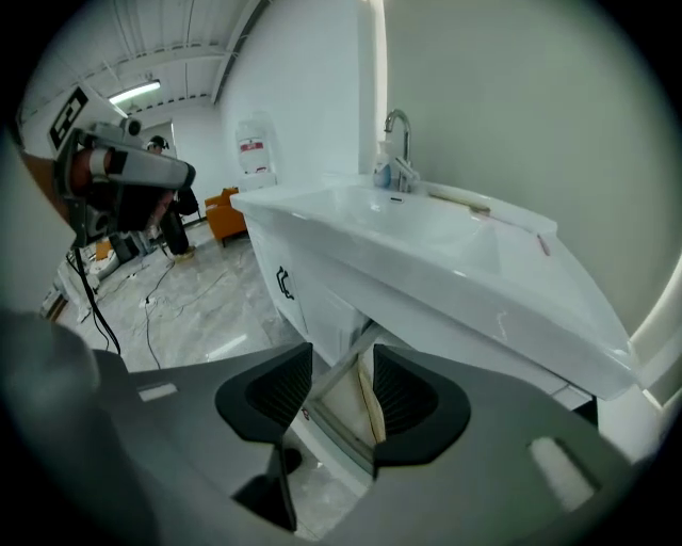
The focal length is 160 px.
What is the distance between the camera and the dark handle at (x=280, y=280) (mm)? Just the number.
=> 508
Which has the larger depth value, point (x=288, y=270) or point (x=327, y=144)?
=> point (x=327, y=144)
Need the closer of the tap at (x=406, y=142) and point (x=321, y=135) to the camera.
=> tap at (x=406, y=142)
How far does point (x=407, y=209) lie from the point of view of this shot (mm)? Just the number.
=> 485
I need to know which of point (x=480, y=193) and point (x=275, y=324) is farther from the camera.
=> point (x=275, y=324)
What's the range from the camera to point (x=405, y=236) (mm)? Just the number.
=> 512
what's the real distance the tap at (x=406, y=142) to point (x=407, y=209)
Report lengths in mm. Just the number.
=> 222
